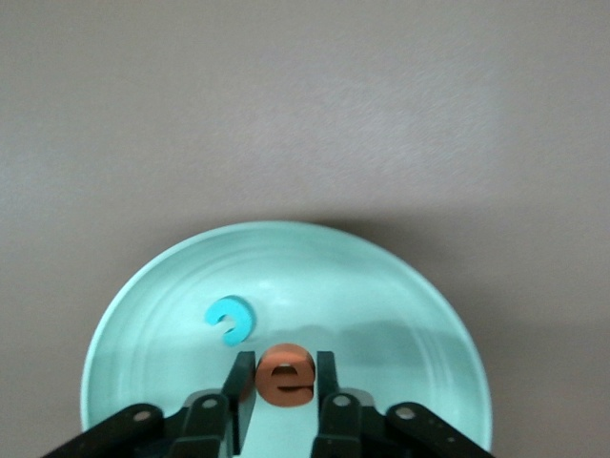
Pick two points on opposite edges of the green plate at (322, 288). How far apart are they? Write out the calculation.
True size ~ 17.4 cm
Edges: (101, 321), (471, 339)
Apparent size = sqrt((471 - 101)**2 + (339 - 321)**2) = 370 px
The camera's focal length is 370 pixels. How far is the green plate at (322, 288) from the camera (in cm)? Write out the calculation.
Depth = focal length * true size / apparent size = 370 * 17.4 / 370 = 17.4 cm
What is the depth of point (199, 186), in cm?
19.0
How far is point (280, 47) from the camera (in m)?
0.179
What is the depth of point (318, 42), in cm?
17.8
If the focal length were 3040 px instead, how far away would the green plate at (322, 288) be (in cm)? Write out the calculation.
Depth = focal length * true size / apparent size = 3040 * 17.4 / 370 = 143.0 cm
